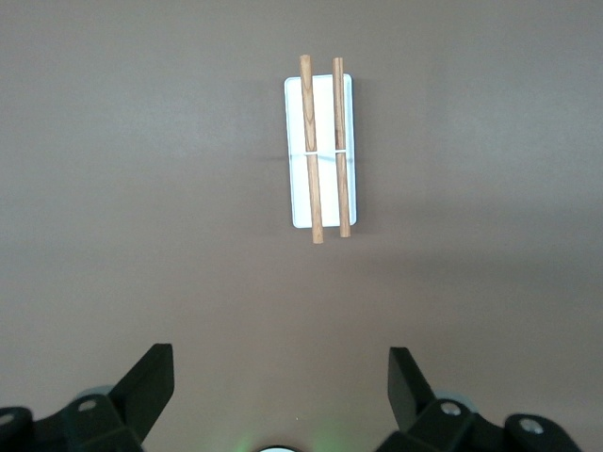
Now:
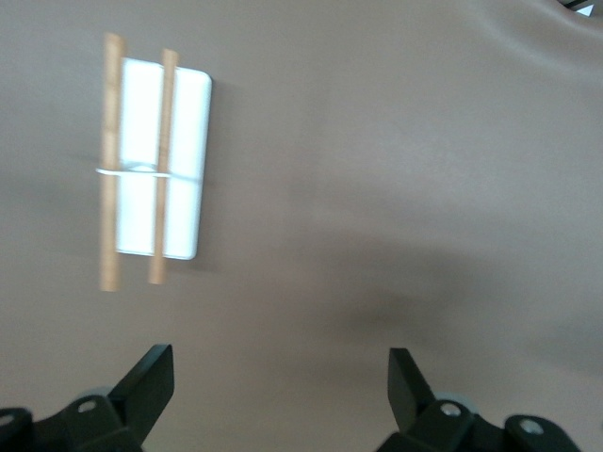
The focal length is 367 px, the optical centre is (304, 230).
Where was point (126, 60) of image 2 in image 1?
[288, 79]
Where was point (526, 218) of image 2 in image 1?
out of view
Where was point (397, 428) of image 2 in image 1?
on the gripper
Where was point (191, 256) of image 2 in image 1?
[354, 222]
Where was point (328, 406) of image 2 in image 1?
[486, 340]
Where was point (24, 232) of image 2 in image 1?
[230, 223]
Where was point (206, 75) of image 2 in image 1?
[348, 76]
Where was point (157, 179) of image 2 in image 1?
[337, 155]
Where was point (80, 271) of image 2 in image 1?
[271, 248]
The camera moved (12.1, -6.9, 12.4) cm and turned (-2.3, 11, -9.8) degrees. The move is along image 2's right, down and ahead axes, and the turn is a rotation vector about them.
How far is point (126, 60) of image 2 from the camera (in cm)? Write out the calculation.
In image 1: (288, 79)
Lens distortion: small
With the camera's turn undone = (288, 79) rotated by (2.3, -11, 9.8) degrees = (244, 51)
Disparity in x = 244 - 126 = 118 px
Pixels from centre = 244 - 304 = -60 px
Depth = (focal length × move right - pixels from centre × move ahead) / disparity = (367 × 12.1 - (-60) × 12.4) / 118 = (4440.7 - (-744)) / 118 = 5184.7 / 118 = 43.9 cm
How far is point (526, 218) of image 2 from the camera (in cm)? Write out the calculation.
In image 1: out of view, so can't triangulate
Depth ≈ 55.2 cm
